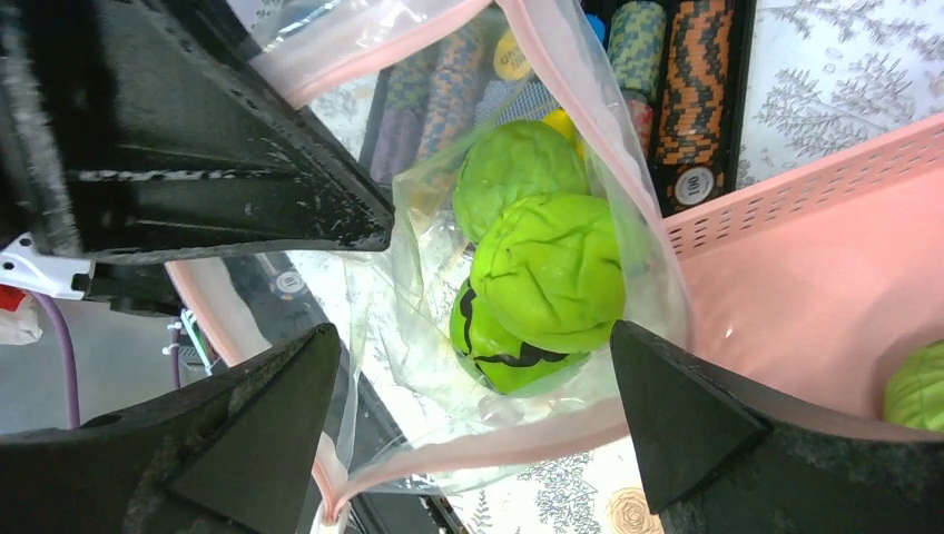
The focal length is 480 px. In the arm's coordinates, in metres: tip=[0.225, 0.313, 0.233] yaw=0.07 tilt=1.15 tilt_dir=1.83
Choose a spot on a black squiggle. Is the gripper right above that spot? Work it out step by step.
Black squiggle: pixel (501, 350)
Spot straight below the gripper: (521, 344)
Error right in the image ≈ -0.018 m
Error up in the image ≈ -0.001 m
Image right, in the arm's axes = (cos(yaw), sin(yaw)) = (cos(0.07), sin(0.07)) = (0.998, 0.070)
Image up, in the arm's axes = (-sin(yaw), cos(yaw)) = (-0.070, 0.998)
Move = error right * image right + error up * image up = -0.018 * (0.998, 0.070) + (-0.001) * (-0.070, 0.998) = (-0.018, -0.002) m
Target = tip + move = (0.225, 0.313) + (-0.018, -0.002) = (0.207, 0.311) m
Length of the move = sqrt((-0.018)^2 + (-0.002)^2) = 0.018 m
Lined up (within 0.02 m)? 0.018 < 0.02, so yes
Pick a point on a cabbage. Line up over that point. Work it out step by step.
Cabbage: pixel (550, 273)
Spot straight below the gripper: (521, 344)
Error right in the image ≈ 0.017 m
Error up in the image ≈ 0.024 m
Image right, in the arm's axes = (cos(yaw), sin(yaw)) = (cos(0.07), sin(0.07)) = (0.998, 0.070)
Image up, in the arm's axes = (-sin(yaw), cos(yaw)) = (-0.070, 0.998)
Move = error right * image right + error up * image up = 0.017 * (0.998, 0.070) + 0.024 * (-0.070, 0.998) = (0.015, 0.025) m
Target = tip + move = (0.225, 0.313) + (0.015, 0.025) = (0.240, 0.338) m
Length of the move = sqrt(0.015^2 + 0.025^2) = 0.029 m
Lined up before the move (within 0.02 m)? 0.029 >= 0.02, so no
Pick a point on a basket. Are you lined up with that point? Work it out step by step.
Basket: pixel (802, 289)
Spot straight below the gripper: (521, 344)
Error right in the image ≈ 0.135 m
Error up in the image ≈ 0.044 m
Image right, in the arm's axes = (cos(yaw), sin(yaw)) = (cos(0.07), sin(0.07)) = (0.998, 0.070)
Image up, in the arm's axes = (-sin(yaw), cos(yaw)) = (-0.070, 0.998)
Move = error right * image right + error up * image up = 0.135 * (0.998, 0.070) + 0.044 * (-0.070, 0.998) = (0.132, 0.053) m
Target = tip + move = (0.225, 0.313) + (0.132, 0.053) = (0.357, 0.366) m
Length of the move = sqrt(0.132^2 + 0.053^2) = 0.142 m
Lined up (within 0.02 m)? 0.142 >= 0.02, so no
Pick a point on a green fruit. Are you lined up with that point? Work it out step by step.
Green fruit: pixel (518, 161)
Spot straight below the gripper: (521, 344)
Error right in the image ≈ -0.007 m
Error up in the image ≈ 0.091 m
Image right, in the arm's axes = (cos(yaw), sin(yaw)) = (cos(0.07), sin(0.07)) = (0.998, 0.070)
Image up, in the arm's axes = (-sin(yaw), cos(yaw)) = (-0.070, 0.998)
Move = error right * image right + error up * image up = -0.007 * (0.998, 0.070) + 0.091 * (-0.070, 0.998) = (-0.013, 0.090) m
Target = tip + move = (0.225, 0.313) + (-0.013, 0.090) = (0.212, 0.403) m
Length of the move = sqrt((-0.013)^2 + 0.090^2) = 0.091 m
Lined up (within 0.02 m)? 0.091 >= 0.02, so no
